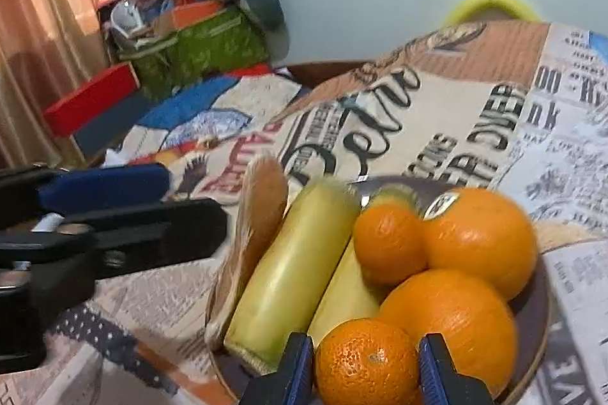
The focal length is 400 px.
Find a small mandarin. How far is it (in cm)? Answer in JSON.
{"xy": [389, 242], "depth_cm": 16.9}
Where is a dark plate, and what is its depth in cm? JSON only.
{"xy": [536, 324], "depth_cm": 18.2}
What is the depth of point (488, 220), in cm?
18.1
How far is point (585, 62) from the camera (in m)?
0.423
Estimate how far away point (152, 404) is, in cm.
18.8
